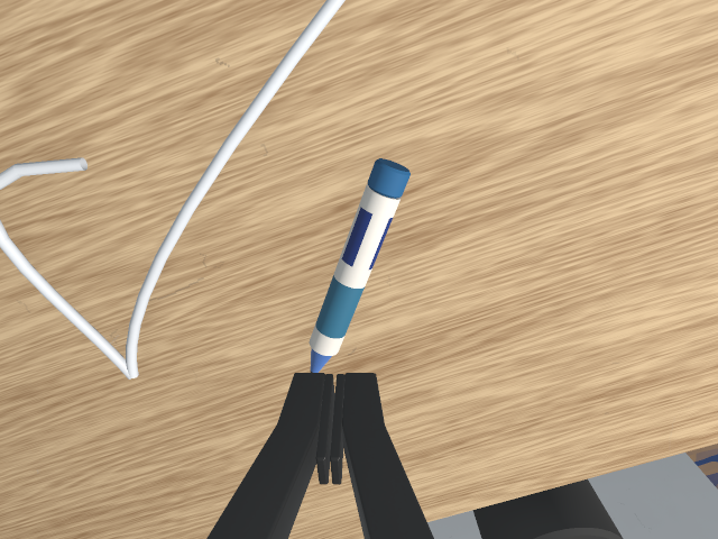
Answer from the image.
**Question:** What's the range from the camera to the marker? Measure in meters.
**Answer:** 0.174 meters

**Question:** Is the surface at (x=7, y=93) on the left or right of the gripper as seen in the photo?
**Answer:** left

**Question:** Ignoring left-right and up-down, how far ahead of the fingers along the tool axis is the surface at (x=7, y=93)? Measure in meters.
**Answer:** 0.075 meters

